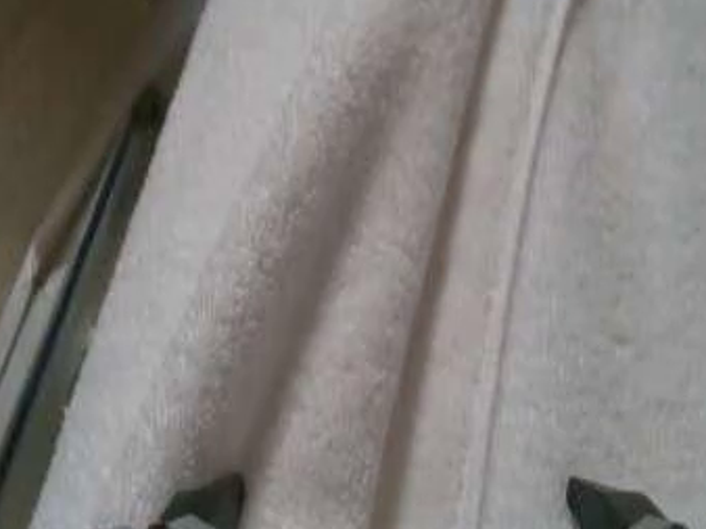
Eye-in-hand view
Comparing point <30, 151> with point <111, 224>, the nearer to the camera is point <111, 224>.
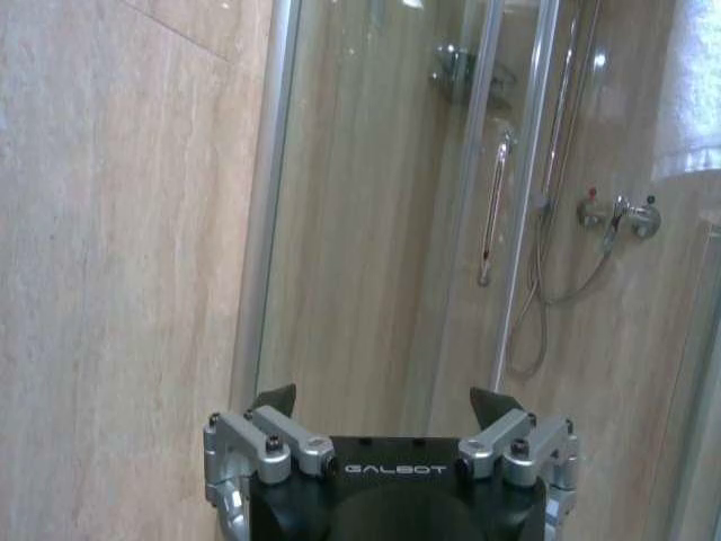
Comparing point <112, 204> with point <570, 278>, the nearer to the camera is point <112, 204>.
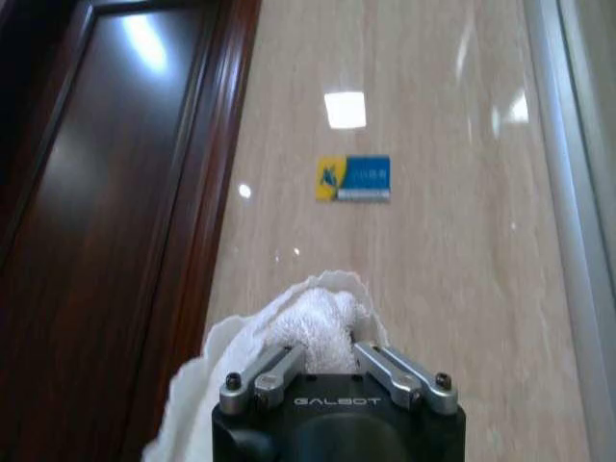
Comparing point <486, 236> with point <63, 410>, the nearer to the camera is point <486, 236>.
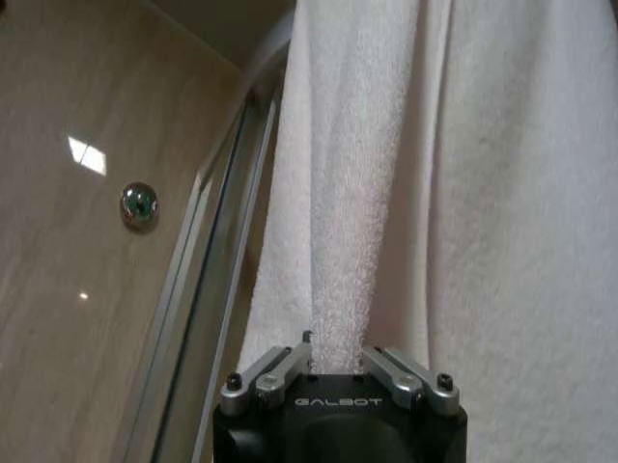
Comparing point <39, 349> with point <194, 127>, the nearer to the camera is point <39, 349>.
